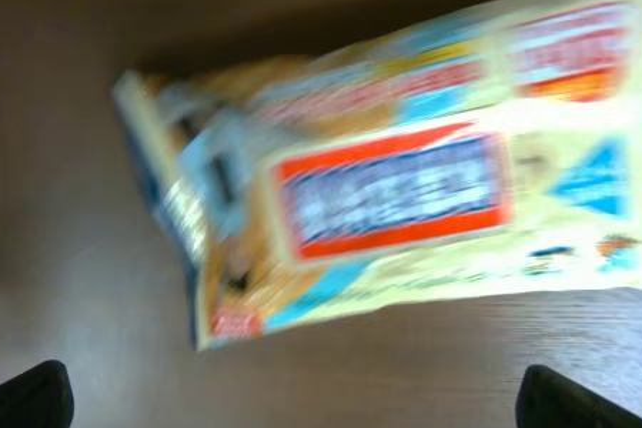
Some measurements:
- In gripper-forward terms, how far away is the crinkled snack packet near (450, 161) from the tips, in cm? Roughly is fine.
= 10
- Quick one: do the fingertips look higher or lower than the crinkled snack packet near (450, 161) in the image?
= Lower.
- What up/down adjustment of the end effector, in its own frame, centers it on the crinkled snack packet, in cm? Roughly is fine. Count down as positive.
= -2
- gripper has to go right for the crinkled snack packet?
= Yes.
